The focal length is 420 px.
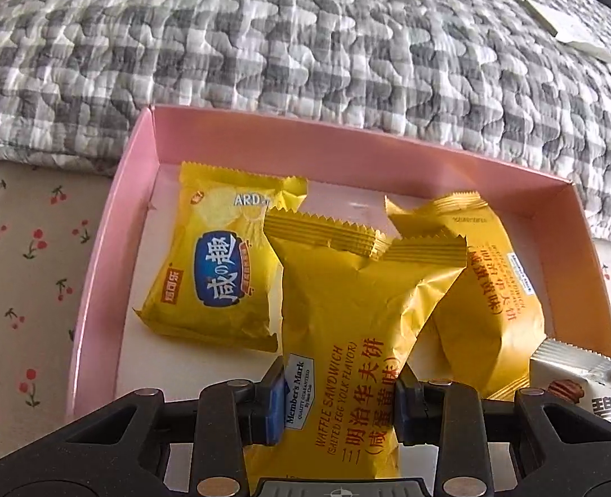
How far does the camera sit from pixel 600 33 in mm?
371

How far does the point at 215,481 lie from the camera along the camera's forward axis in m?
0.062

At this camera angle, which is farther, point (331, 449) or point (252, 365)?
point (252, 365)

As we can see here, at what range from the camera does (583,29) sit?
12.74 inches

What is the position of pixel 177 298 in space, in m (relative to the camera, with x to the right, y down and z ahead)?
(-0.053, 0.020, 0.168)

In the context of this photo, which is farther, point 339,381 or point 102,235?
point 102,235

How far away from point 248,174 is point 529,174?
0.523ft

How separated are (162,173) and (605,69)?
15.29 inches

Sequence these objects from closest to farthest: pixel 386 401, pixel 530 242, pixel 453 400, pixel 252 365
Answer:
pixel 453 400 < pixel 386 401 < pixel 252 365 < pixel 530 242

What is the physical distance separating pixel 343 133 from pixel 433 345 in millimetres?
116

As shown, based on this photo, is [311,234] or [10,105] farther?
[10,105]

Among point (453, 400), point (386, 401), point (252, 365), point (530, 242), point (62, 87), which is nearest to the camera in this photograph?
point (453, 400)

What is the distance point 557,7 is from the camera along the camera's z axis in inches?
14.59

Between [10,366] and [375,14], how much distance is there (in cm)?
29.9

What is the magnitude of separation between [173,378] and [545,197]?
0.773 feet

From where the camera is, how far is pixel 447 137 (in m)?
0.238

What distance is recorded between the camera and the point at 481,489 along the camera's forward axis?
0.186 feet

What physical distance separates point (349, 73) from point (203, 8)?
0.103 m

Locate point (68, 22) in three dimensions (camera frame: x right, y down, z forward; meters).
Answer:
(-0.158, -0.147, 0.215)

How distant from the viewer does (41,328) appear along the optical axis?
180 millimetres

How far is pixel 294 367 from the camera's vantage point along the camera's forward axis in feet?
0.406

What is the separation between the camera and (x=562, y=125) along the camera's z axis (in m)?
0.245

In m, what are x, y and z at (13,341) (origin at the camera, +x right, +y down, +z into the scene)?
(-0.150, 0.045, 0.173)
